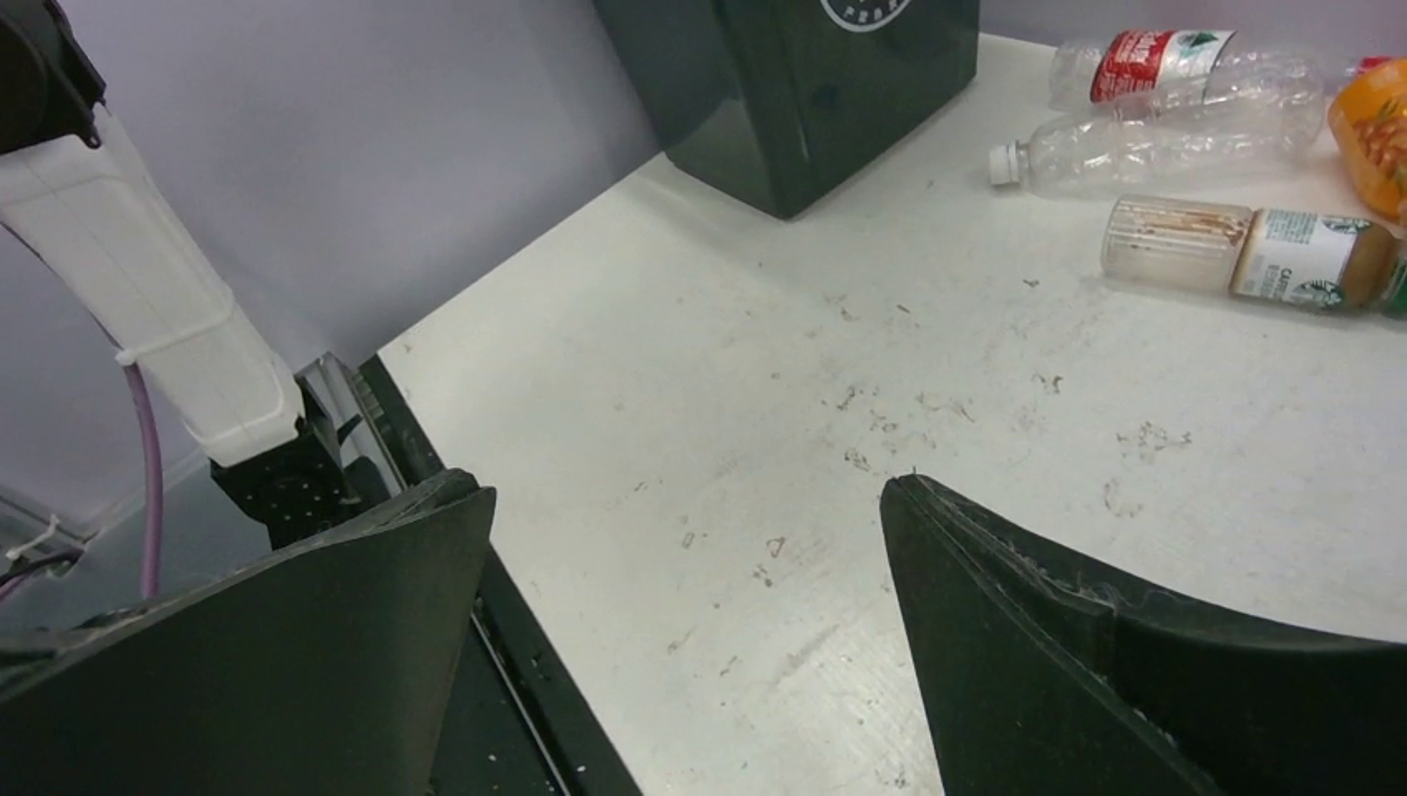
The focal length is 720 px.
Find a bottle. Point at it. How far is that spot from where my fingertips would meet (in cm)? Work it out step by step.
Where the fingertips would meet: pixel (683, 485), depth ≈ 14.9 cm
Bottle: pixel (1311, 261), depth ≈ 41.1 cm
Forward = object depth - fingertip depth = 41.1 - 14.9 = 26.2 cm
Right of the fingertips ≈ 35.7 cm
Down from the fingertips ≈ -9.7 cm
Distance = √(forward² + right² + down²) = √(26.2² + 35.7² + (-9.7)²) = 45.3 cm
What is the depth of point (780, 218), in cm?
65.6
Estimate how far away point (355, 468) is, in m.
0.597
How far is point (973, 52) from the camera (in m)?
0.672
